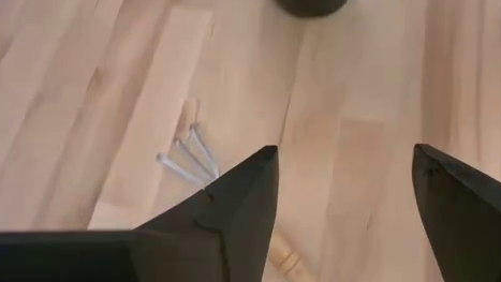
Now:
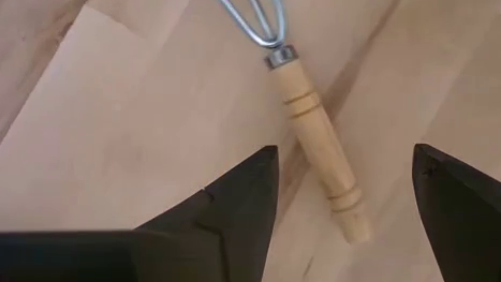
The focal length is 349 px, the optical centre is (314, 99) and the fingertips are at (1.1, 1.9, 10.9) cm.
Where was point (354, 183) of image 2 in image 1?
[289, 250]
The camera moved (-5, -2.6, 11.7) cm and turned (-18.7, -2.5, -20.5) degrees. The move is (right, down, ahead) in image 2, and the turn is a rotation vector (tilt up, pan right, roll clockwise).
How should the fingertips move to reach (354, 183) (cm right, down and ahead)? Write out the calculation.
In image 1: (289, 250)
Lens distortion: small
Without the rotation = (289, 250) rotated by (18.7, 2.5, 20.5) degrees = (277, 116)
Parallax in x = 277 - 354 = -77 px
Pixels from centre = 277 - 314 = -37 px
Depth = (focal length * move right - pixels from centre * move ahead) / parallax = (349 * (-5) - (-37) * 11.7) / (-77) = (-1745 - (-432.9)) / (-77) = -1312.1 / (-77) = 17.0 cm
Right of the camera = (x - centre x) * depth / focal length = (354 - 314) * 17.0 / 349 = 1.9 cm
Down from the camera = (y - centre y) * depth / focal length = (183 - 99) * 17.0 / 349 = 4.1 cm
From the fingertips = (right, down, depth) - fingertips = (1.9, 4.1, 17.0) - (1.1, 1.9, 10.9) = (0.8, 2.2, 6.1) cm
Between the fingers? no
